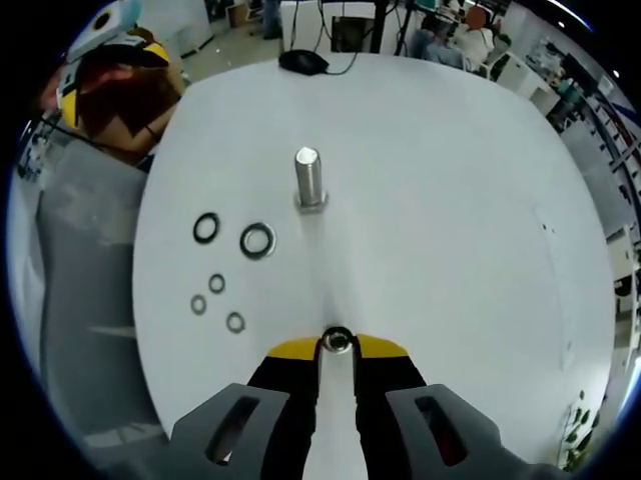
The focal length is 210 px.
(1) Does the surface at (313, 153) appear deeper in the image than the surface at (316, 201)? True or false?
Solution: false
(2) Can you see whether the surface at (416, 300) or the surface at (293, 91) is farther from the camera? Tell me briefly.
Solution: The surface at (293, 91) lies farther out.
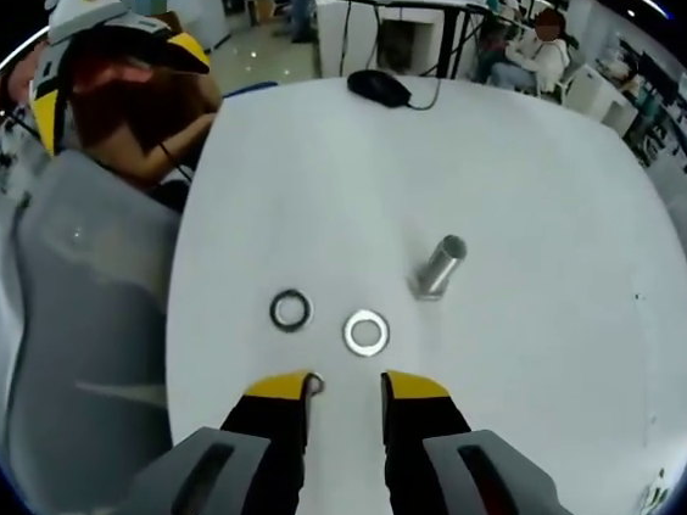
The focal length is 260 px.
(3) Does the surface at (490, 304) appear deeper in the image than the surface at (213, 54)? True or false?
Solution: false
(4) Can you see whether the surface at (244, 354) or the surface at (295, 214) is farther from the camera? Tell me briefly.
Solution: The surface at (295, 214) lies farther out.
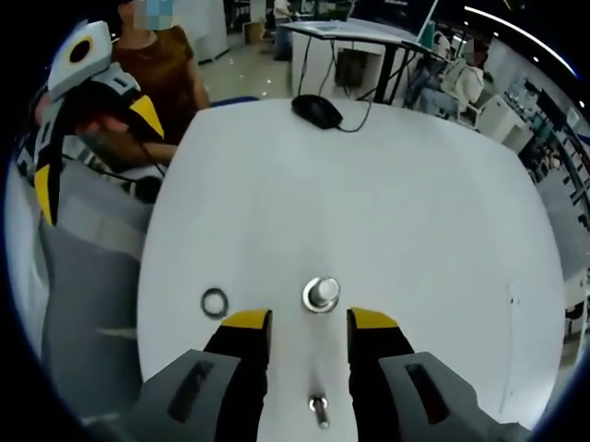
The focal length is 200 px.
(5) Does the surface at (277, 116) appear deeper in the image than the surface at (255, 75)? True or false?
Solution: false
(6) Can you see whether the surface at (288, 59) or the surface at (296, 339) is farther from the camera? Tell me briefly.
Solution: The surface at (288, 59) lies farther out.
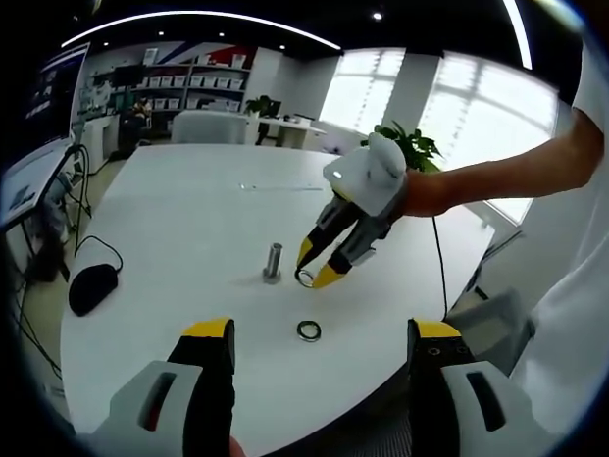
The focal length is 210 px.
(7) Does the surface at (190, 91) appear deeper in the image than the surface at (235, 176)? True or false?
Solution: true
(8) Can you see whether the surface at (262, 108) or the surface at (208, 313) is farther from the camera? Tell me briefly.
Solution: The surface at (262, 108) lies farther out.
